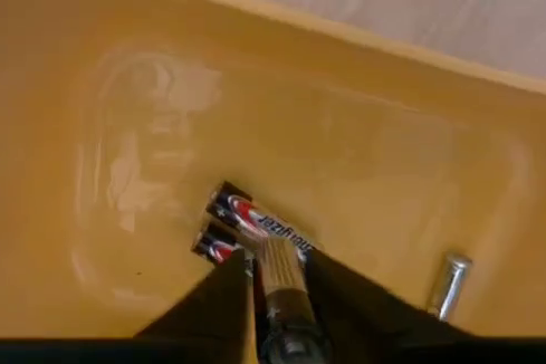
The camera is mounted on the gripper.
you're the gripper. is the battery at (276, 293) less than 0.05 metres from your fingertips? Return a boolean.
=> true
